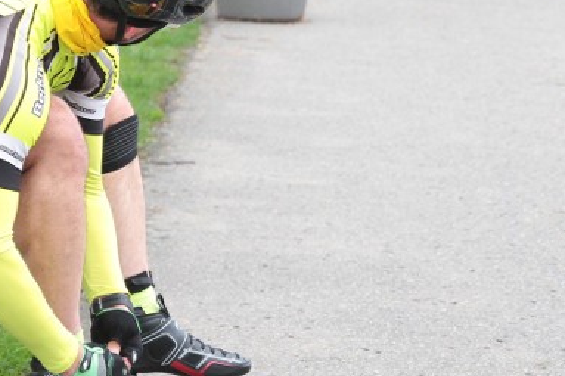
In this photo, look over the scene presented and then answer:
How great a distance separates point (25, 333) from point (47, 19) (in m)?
0.70

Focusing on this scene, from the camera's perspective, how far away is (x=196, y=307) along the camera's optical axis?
5.08 metres

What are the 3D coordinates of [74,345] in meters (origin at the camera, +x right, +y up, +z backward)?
(-0.47, -0.36, -3.60)

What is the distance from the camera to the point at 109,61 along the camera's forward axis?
396 cm

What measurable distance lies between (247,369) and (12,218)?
3.33 ft

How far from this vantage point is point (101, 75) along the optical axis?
393 centimetres

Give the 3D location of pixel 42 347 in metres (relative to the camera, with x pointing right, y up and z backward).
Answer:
(-0.53, -0.35, -3.54)

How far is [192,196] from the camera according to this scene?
642cm

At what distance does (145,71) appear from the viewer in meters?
8.55

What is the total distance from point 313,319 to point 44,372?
53.9 inches

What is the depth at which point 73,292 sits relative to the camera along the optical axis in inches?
144

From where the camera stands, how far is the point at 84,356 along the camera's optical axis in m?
3.67

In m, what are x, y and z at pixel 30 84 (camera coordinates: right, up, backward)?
(-0.53, 0.22, -3.36)

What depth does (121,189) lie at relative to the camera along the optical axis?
4176 millimetres

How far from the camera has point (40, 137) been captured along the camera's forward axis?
3.49 m

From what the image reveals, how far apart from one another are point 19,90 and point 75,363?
0.68m
